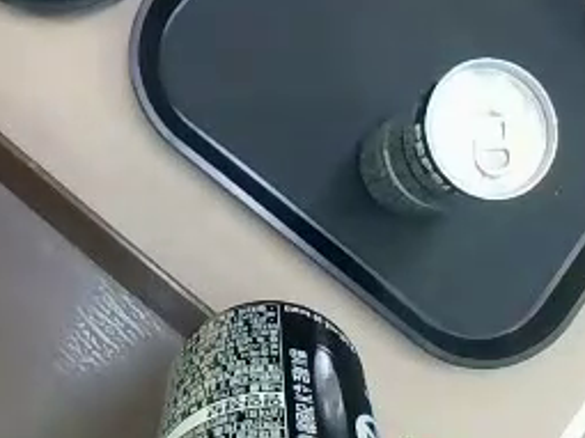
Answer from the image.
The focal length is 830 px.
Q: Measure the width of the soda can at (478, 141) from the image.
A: about 46 mm
